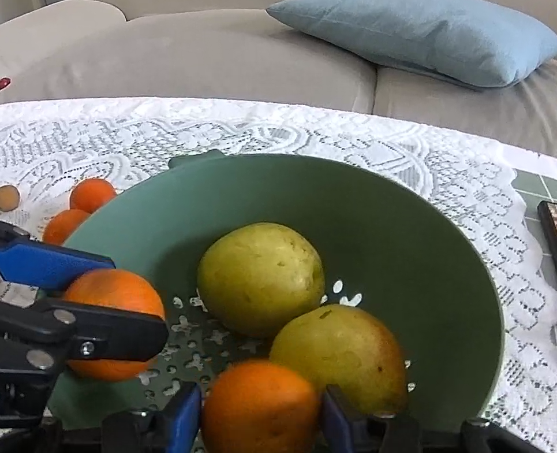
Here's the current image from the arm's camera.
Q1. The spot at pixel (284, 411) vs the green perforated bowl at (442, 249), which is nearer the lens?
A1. spot at pixel (284, 411)

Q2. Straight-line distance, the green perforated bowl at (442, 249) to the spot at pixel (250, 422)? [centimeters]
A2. 13.2

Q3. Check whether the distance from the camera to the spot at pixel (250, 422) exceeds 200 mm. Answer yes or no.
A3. No.

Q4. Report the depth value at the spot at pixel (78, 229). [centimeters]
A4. 19.5

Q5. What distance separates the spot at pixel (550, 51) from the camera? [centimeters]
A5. 63.7

